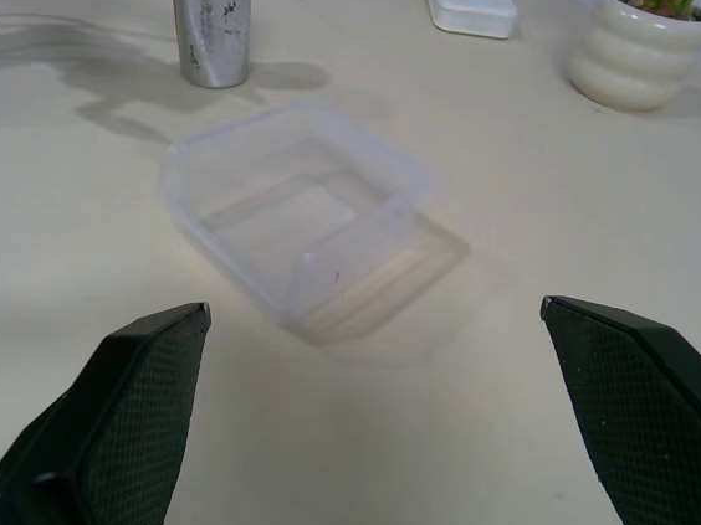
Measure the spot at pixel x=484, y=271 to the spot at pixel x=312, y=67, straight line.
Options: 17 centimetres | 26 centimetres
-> 26 centimetres
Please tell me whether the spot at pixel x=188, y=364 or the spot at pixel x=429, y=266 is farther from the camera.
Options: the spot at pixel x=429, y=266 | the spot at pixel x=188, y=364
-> the spot at pixel x=429, y=266
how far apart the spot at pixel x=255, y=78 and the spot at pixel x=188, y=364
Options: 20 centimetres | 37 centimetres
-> 37 centimetres
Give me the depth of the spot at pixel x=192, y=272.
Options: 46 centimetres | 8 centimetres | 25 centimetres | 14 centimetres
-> 25 centimetres
